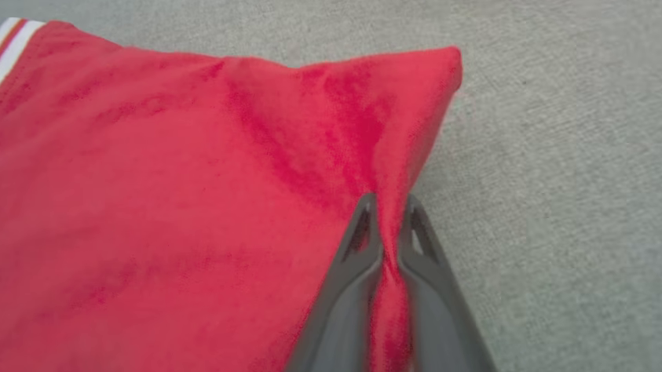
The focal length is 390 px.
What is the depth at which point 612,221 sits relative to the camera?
3.84 inches

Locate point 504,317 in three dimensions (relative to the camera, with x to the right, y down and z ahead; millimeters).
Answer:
(43, 33, 93)

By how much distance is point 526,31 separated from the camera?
147mm

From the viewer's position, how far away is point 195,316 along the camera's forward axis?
9.6cm

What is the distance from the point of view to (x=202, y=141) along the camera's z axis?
5.15 inches

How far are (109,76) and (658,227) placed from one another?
0.19 metres

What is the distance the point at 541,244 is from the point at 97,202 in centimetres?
12.7

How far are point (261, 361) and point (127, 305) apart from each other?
3.8cm

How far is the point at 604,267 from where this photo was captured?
9.2 cm

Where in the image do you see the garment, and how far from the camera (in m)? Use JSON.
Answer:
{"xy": [109, 191], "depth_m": 0.123}

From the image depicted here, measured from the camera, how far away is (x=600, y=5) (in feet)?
0.47

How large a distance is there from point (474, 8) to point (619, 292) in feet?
0.42

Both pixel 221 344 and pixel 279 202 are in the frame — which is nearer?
pixel 221 344

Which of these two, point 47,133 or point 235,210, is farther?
point 47,133

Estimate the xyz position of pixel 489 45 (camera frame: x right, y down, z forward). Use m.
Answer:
(0.063, -0.056, 0.147)

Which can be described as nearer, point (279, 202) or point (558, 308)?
point (558, 308)

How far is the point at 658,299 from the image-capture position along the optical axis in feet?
0.28

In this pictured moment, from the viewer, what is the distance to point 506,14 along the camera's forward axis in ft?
0.51
